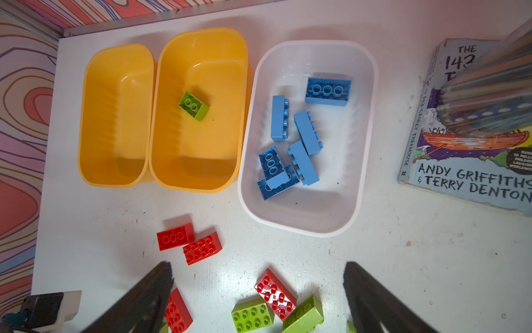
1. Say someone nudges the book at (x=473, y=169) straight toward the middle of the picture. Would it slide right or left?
Left
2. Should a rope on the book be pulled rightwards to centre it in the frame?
No
